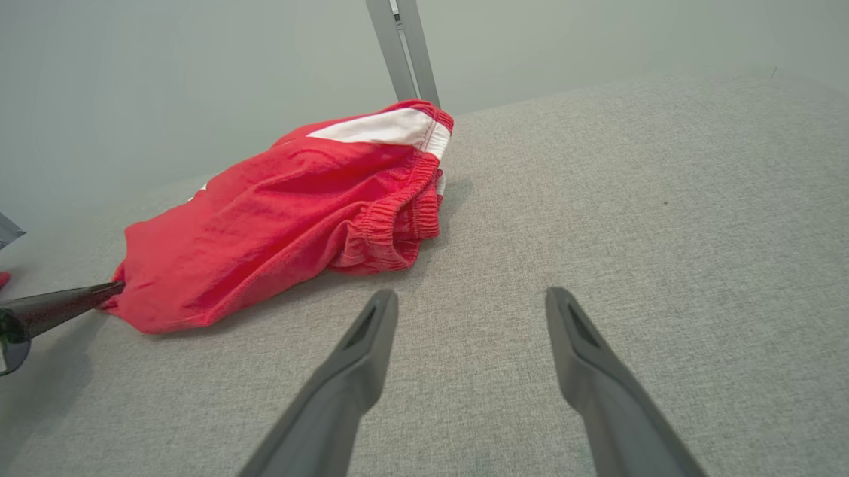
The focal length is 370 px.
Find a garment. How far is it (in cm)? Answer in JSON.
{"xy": [278, 218], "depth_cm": 23.8}
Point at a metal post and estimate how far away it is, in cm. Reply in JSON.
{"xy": [395, 47], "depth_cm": 63.6}
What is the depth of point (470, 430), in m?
0.182
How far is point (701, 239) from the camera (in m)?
0.228
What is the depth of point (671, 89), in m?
0.374
